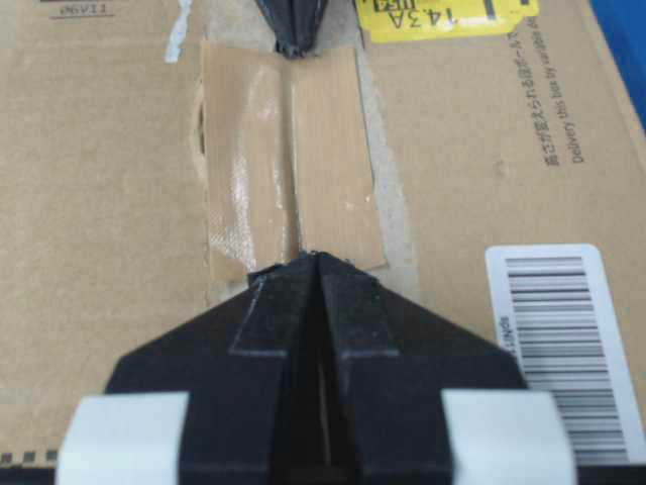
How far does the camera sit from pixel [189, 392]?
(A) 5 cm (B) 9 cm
(B)
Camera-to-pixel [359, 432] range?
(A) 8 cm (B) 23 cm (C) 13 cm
(A)
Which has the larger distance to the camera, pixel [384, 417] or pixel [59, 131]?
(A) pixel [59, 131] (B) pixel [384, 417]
(A)
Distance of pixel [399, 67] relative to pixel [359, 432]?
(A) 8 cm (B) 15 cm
(B)
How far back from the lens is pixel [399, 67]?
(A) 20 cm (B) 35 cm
(A)
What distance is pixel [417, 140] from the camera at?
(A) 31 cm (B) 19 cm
(B)
